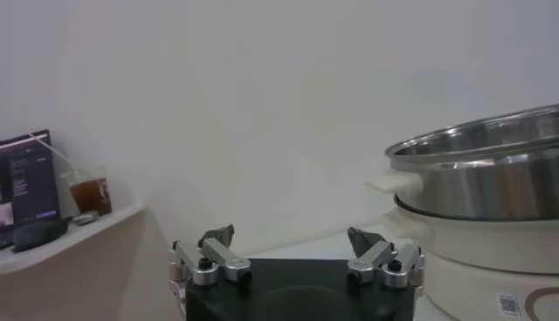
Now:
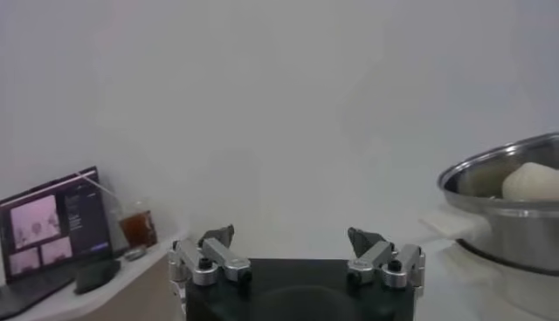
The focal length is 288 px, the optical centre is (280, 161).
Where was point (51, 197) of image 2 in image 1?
out of view
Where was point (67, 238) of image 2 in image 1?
[9, 204]
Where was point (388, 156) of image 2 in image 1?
[347, 139]
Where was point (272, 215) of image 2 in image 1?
[232, 191]
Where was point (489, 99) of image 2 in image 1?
[441, 92]
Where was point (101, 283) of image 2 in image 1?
[43, 242]
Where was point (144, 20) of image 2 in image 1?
out of view
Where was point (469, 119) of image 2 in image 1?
[422, 109]
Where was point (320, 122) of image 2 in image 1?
[285, 102]
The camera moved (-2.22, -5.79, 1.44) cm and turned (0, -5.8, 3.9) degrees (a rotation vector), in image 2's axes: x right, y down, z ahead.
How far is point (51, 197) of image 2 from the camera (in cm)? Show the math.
In image 1: out of view, so can't triangulate
Depth by eye ≈ 81.7 cm
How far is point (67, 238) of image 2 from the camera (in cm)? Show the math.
In image 1: (9, 204)
Lens distortion: small
With the camera's turn undone = (9, 204) rotated by (0, 5.8, -3.9) degrees = (62, 216)
Parallax in y = 216 − 238 = -22 px
Pixels from centre = 216 − 161 = 55 px
Depth = (focal length × move down − pixels from centre × move ahead) / parallax = (288 × (-5.79) − 55 × 1.44) / (-22) = (-1667.52 − 79.2) / (-22) = -1746.72 / (-22) = 79.4 cm
